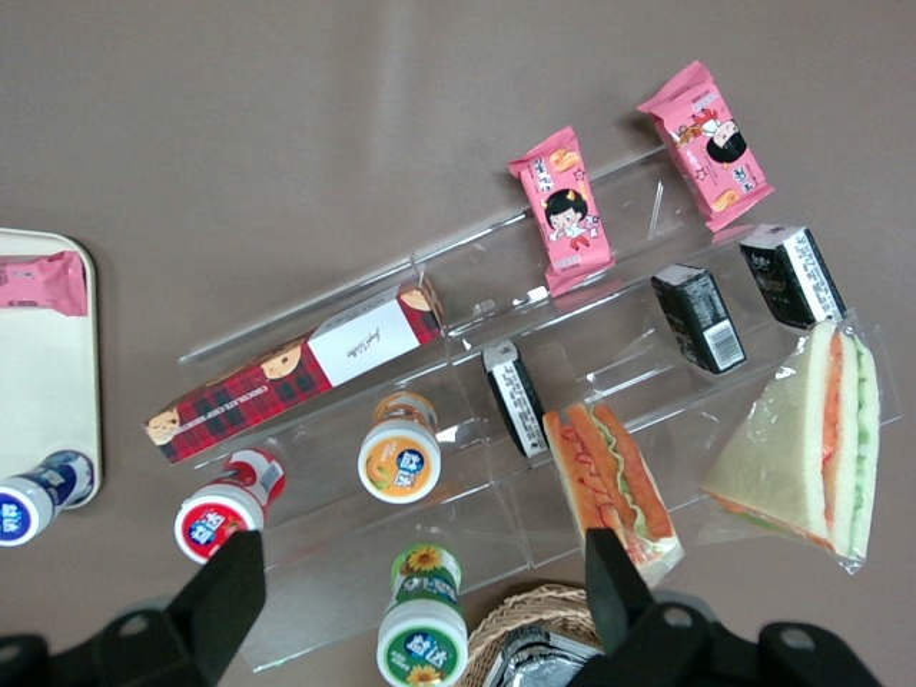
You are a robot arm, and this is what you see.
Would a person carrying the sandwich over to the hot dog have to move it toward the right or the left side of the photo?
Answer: left
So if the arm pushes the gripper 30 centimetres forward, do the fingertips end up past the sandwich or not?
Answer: yes
